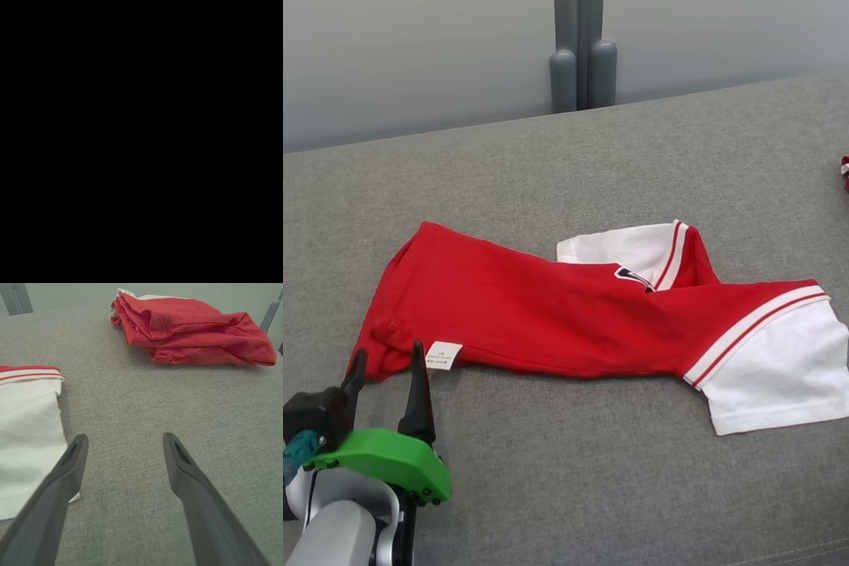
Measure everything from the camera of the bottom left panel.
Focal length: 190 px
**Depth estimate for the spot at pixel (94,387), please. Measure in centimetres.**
approximately 18.7 cm

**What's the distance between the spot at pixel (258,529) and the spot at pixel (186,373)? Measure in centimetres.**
approximately 15.3 cm

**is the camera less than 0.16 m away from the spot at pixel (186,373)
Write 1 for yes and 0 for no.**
0

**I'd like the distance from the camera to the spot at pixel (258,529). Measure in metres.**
approximately 0.131 m

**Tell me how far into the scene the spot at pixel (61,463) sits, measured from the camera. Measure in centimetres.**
approximately 8.1 cm

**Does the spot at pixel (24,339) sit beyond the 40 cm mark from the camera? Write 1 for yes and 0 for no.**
0

